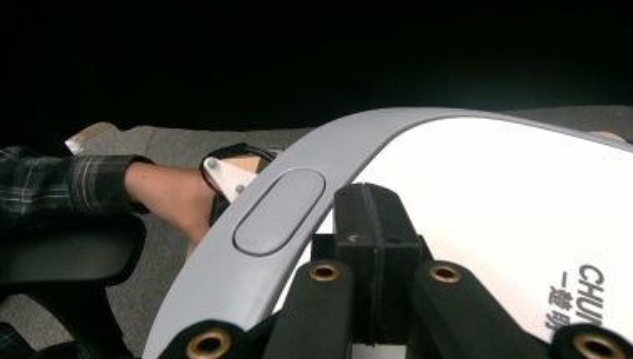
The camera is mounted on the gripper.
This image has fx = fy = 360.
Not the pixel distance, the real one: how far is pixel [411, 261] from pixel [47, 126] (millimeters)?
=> Around 1428 mm, point to point.
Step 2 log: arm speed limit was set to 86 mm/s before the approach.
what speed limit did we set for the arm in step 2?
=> The arm speed limit was set to 86 mm/s.
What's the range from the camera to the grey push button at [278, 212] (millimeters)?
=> I'd say 131 mm.
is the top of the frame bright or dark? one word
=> Dark
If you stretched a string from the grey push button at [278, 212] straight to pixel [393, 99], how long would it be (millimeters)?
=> Close to 1236 mm.
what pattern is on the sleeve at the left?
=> The sleeve has a dark plaid pattern with lighter lines.
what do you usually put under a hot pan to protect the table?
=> A trivet
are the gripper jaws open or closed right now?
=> Closed
